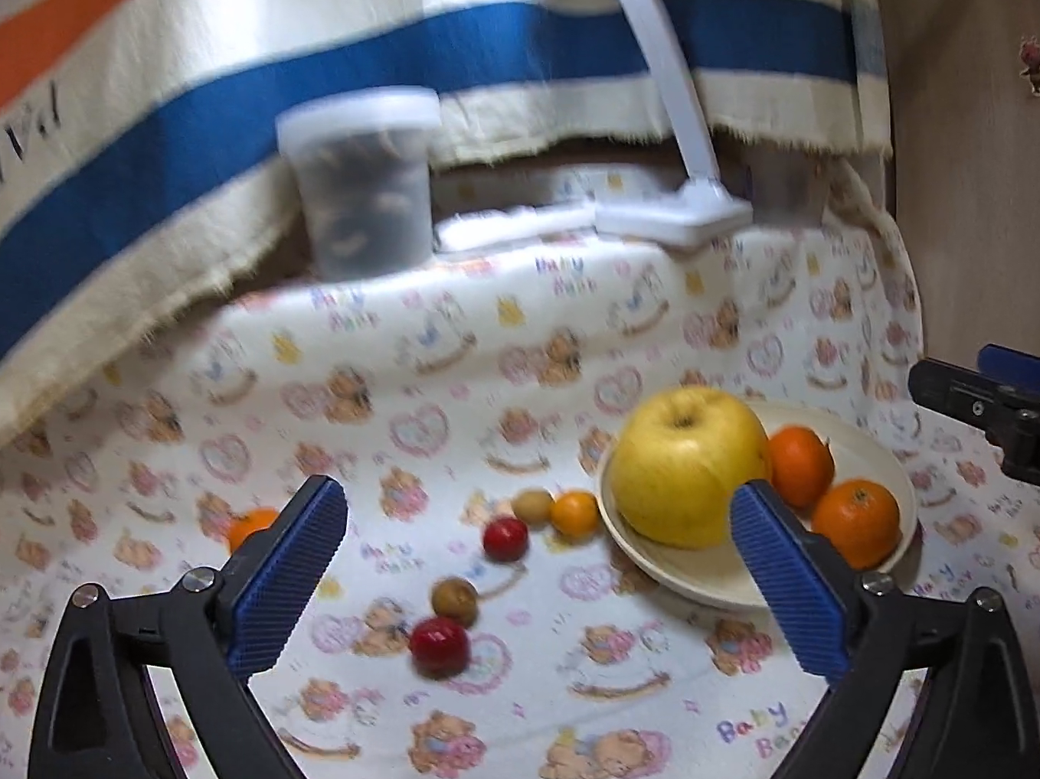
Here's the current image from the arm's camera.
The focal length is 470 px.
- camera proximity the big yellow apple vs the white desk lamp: big yellow apple
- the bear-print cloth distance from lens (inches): 5.8
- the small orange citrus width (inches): 1.1
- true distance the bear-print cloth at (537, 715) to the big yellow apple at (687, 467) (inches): 5.0
